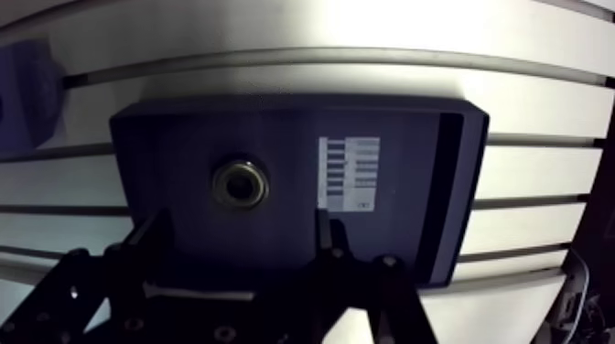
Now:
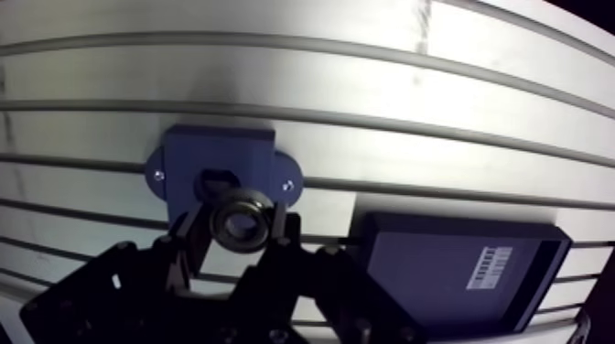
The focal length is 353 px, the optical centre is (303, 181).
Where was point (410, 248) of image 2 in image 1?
[196, 146]
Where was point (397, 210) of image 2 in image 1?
[165, 96]
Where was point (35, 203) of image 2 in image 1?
out of view
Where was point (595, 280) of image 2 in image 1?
[581, 205]
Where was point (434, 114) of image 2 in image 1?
out of view
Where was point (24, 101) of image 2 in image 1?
out of view
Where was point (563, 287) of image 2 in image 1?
[524, 215]
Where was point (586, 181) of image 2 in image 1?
[504, 24]
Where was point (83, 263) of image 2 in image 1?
out of view
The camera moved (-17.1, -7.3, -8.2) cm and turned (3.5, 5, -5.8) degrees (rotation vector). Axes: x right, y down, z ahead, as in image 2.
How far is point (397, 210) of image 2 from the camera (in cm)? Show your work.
Match in image 1: (165, 96)
Lens distortion: too large to triangulate
Depth by eye ≈ 27.4 cm
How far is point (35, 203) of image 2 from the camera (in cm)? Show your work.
Match in image 1: out of view, so can't triangulate
Depth by eye ≈ 26.2 cm
